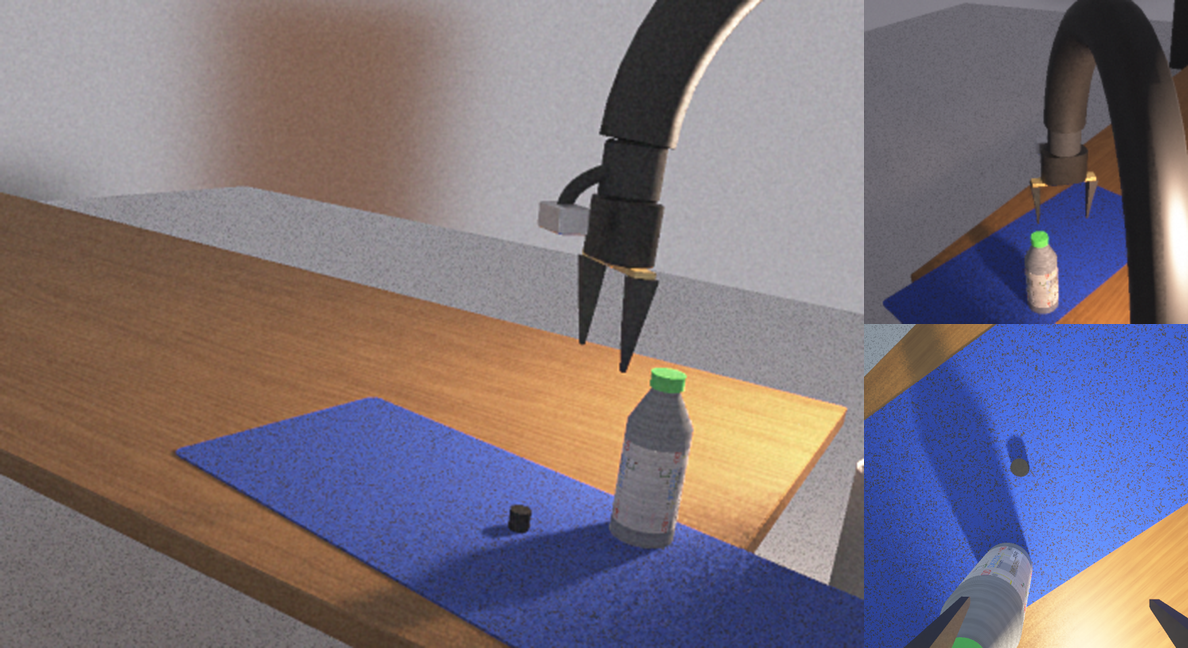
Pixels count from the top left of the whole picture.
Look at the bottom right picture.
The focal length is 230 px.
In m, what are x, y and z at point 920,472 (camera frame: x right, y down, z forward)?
(-0.121, -0.016, 0.275)

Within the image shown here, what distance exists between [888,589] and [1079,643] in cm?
23.1

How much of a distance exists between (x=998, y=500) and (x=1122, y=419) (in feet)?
0.54

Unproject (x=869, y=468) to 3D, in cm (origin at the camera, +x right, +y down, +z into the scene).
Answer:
(-18.3, -2.0, 28.1)

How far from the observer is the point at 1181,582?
25.2 cm

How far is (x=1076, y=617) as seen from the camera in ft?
0.86

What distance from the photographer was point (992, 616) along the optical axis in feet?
0.47

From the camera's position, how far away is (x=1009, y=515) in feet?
0.87

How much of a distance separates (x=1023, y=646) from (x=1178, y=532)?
220 mm

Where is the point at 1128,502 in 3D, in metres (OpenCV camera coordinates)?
(0.113, 0.018, 0.253)

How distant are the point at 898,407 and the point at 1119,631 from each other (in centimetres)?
36.0

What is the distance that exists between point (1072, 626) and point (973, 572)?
0.15 meters

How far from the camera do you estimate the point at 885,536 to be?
0.28 m

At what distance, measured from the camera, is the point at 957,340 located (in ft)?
0.89

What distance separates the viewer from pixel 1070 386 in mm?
257

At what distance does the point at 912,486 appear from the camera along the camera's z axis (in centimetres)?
27.6

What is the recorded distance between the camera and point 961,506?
27.1 cm

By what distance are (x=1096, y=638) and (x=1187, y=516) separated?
0.17 meters
